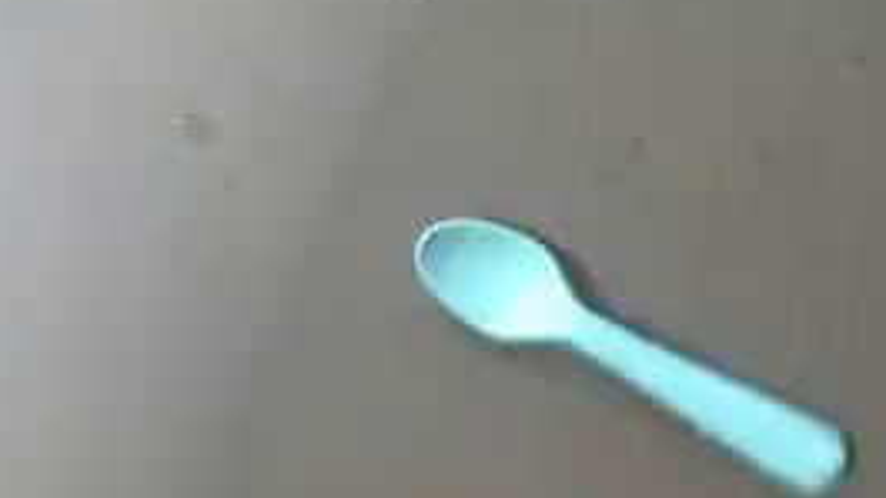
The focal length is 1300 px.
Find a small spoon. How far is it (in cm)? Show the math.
Location: (630, 352)
Edge pixels: (420, 241), (850, 458)
Size in pixels = √((850 − 420)² + (458 − 241)²) = 482 px
Physical size ≈ 15.2 cm
Distance from the camera = focal length × physical size / size in pixels = 1300 × 15.2 / 482 = 41.0 cm
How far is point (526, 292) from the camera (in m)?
0.405
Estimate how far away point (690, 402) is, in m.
0.409
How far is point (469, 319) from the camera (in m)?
0.407
